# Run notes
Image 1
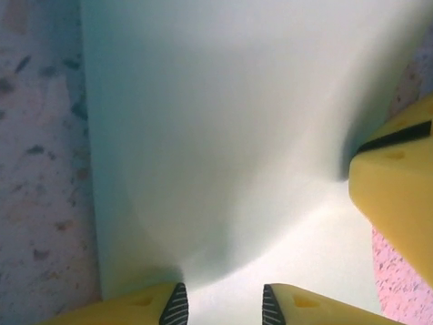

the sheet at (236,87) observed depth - 7.9 centimeters.
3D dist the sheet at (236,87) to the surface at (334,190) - 5.2 centimeters.
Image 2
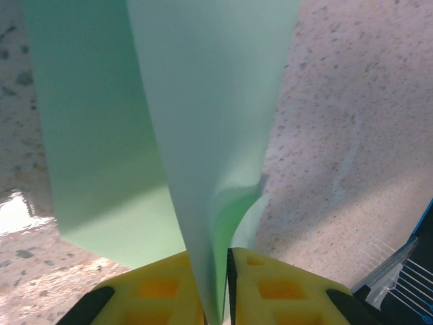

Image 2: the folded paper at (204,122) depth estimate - 10.9 centimeters.
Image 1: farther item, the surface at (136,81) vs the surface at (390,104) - The surface at (390,104).
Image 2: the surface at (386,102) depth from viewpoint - 19.7 centimeters.
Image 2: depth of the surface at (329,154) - 18.0 centimeters.
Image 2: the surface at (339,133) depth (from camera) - 17.6 centimeters.
